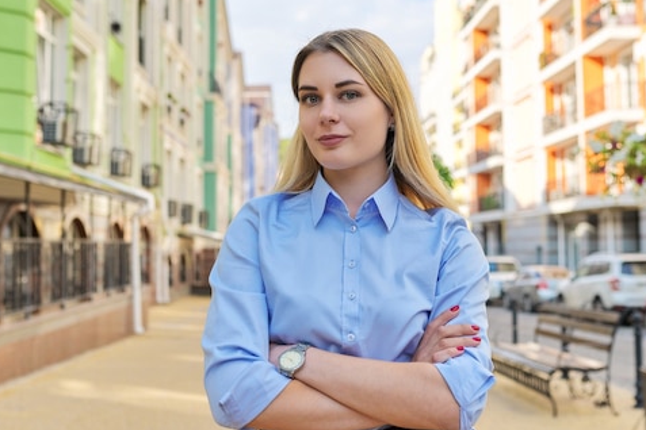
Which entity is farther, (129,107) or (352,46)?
(129,107)

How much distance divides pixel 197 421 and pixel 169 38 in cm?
2352

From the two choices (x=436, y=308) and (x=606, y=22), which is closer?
(x=436, y=308)

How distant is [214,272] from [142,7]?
24.5 metres

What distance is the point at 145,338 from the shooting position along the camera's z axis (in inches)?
664

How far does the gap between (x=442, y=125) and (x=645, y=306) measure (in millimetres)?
39394

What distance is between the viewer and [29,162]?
13.0 meters

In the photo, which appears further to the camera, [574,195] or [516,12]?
[516,12]

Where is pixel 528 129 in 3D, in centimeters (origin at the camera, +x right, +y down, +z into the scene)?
(984, -411, 4039)

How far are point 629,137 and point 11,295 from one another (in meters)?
8.22

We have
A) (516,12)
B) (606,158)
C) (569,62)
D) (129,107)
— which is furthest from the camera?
(516,12)

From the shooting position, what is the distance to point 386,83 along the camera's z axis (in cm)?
204

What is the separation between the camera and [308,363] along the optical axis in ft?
6.26

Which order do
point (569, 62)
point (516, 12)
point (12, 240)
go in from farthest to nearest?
point (516, 12) > point (569, 62) > point (12, 240)

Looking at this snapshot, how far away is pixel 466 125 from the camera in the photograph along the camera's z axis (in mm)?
49880

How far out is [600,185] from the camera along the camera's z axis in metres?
31.5

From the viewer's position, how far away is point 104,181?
16.1m

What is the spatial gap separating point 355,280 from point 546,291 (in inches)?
912

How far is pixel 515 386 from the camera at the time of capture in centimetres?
1066

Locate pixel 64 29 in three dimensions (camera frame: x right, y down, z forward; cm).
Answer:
(-474, -342, 1553)

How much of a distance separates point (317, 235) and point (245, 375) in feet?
1.20

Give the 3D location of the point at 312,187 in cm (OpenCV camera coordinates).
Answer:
(-3, -7, 220)

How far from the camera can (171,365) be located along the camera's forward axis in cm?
1240
